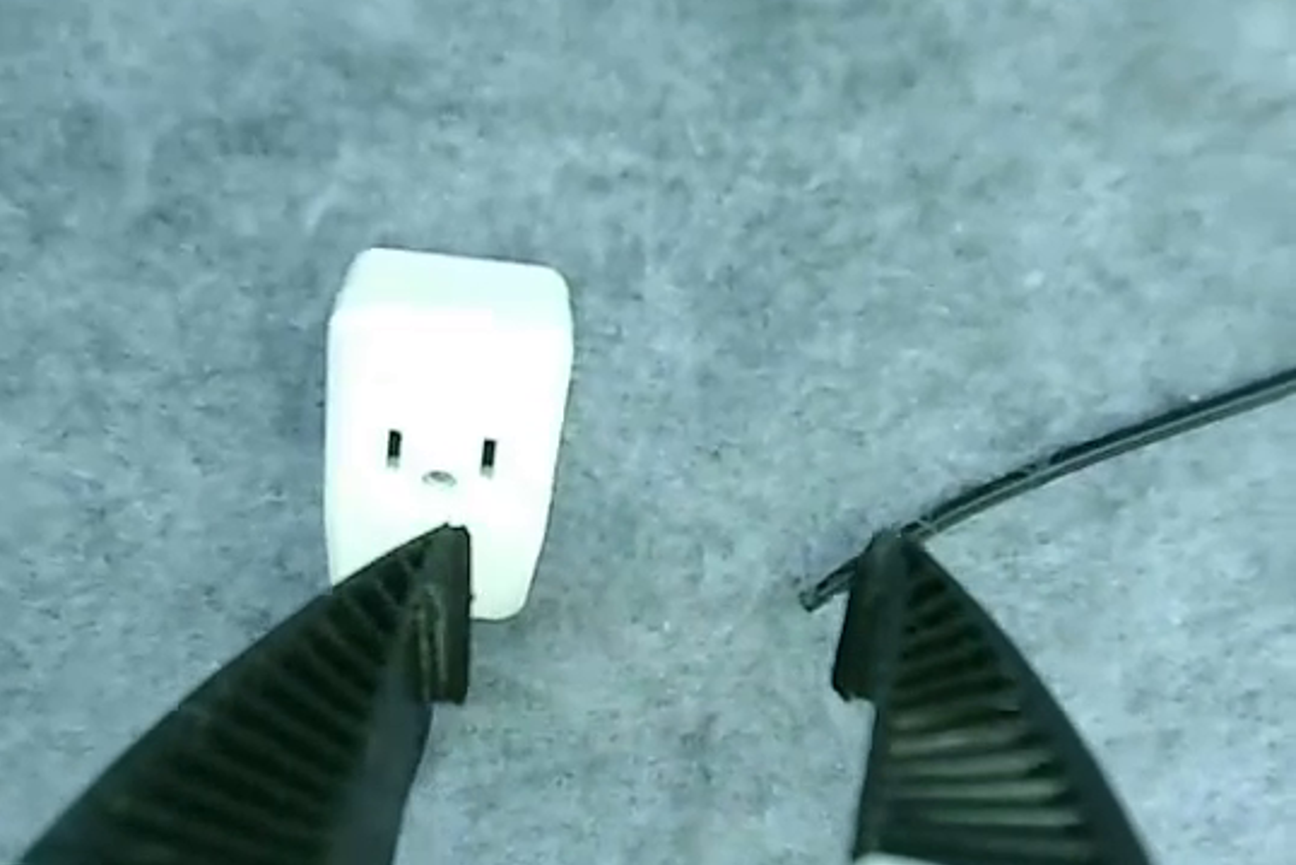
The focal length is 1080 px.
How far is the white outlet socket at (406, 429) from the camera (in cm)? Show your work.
Physical size ≈ 2.9 cm
Edge pixels: (325, 420), (557, 448)
Apparent size = √((557 − 325)² + (448 − 420)²) = 234 px
Distance = focal length × physical size / apparent size = 1080 × 2.9 / 234 = 13.4 cm
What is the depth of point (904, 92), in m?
0.134
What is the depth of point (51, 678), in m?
0.181
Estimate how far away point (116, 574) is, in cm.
17.1
